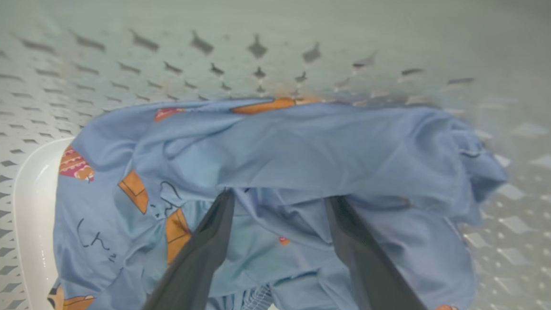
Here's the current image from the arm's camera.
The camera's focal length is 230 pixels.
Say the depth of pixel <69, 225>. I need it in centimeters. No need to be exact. 13
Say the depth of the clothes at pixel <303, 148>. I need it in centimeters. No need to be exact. 8
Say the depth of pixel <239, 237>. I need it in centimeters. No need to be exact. 11
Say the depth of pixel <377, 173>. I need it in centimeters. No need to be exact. 8
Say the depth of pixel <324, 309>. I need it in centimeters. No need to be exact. 12
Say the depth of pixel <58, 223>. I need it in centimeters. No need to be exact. 13
